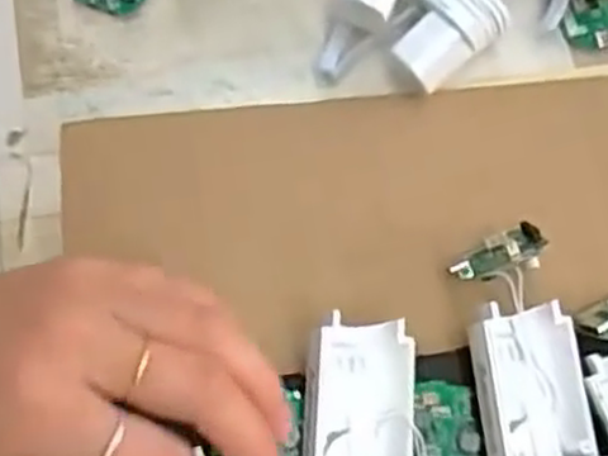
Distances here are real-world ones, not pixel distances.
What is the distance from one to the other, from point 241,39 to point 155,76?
0.038 m

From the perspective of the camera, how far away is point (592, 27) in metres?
0.376

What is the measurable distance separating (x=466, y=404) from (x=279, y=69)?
0.465 ft

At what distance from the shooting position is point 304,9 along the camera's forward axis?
0.372 metres

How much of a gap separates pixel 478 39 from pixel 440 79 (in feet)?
0.067

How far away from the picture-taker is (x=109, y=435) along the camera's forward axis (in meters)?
0.249

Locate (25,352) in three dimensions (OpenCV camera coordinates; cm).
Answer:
(-7.2, 3.2, 25.1)

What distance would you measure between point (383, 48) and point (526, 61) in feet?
0.188

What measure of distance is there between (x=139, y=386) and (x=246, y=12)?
174 mm

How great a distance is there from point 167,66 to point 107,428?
158 mm

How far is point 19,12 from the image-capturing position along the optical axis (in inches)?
14.32

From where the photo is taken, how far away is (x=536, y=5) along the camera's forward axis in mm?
376

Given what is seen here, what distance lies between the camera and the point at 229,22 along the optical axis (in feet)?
1.216

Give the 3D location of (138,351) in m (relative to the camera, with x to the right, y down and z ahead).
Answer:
(-0.044, 0.033, 0.260)

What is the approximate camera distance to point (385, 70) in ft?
1.206

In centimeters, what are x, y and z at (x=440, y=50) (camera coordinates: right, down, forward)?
(5.1, -6.6, 34.8)

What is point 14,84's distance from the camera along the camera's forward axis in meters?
0.356

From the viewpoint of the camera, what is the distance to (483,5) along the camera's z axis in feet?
1.128
